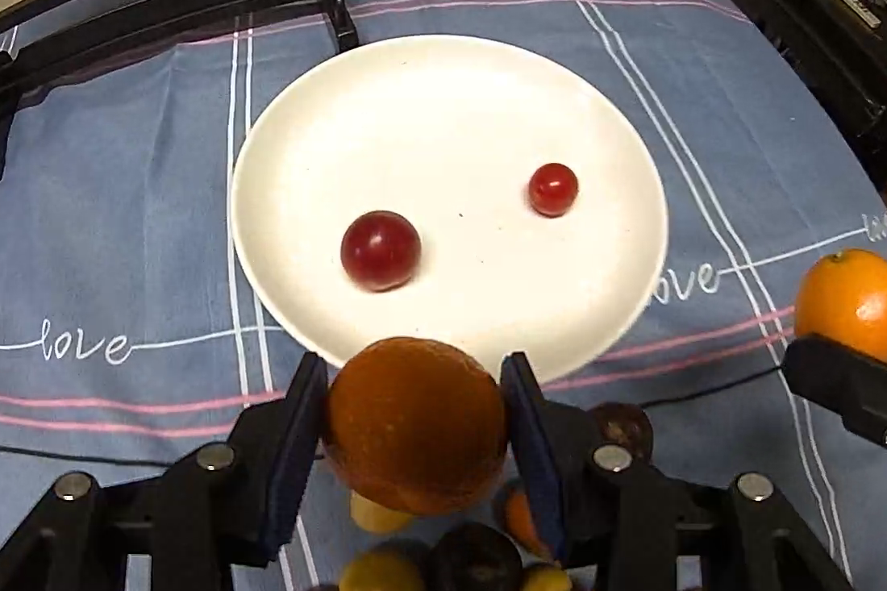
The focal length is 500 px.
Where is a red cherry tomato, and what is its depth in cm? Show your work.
Location: (378, 247)
Edge pixels: (352, 279), (409, 222)
Size in pixels = √((409 - 352)² + (279 - 222)²) = 81 px
Real size ≈ 4.0 cm
Depth = focal length · real size / size in pixels = 500 · 4.0 / 81 = 24.7 cm
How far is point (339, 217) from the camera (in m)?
0.291
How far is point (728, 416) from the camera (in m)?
0.228
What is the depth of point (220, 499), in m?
0.068
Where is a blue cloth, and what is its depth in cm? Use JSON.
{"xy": [73, 309], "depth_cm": 25.5}
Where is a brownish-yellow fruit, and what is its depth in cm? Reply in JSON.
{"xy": [414, 436], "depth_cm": 9.4}
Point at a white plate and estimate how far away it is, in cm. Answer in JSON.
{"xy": [436, 131], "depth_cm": 32.6}
